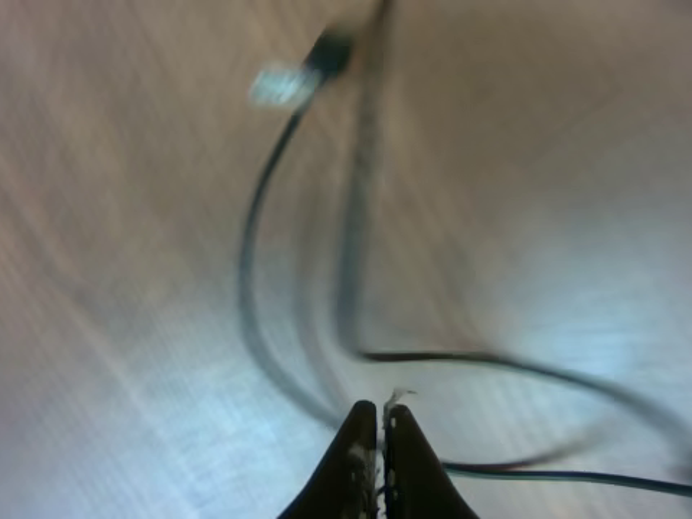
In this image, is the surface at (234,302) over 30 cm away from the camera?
Nope.
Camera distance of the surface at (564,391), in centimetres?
16.7
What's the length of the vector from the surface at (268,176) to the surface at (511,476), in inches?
5.9
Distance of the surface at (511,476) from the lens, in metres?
0.175
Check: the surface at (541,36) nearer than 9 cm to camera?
Nope.
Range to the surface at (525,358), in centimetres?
16.9
